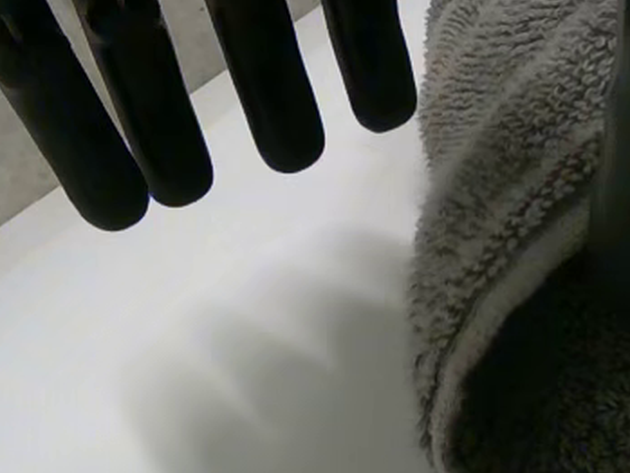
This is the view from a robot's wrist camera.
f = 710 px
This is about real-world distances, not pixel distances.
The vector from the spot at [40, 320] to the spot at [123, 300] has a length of 5.8 cm.
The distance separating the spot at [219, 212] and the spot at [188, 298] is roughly 7.0 cm.
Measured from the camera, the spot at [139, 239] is 35.7 cm away.
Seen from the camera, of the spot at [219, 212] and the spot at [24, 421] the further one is the spot at [219, 212].
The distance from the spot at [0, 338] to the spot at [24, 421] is 9.8 cm.
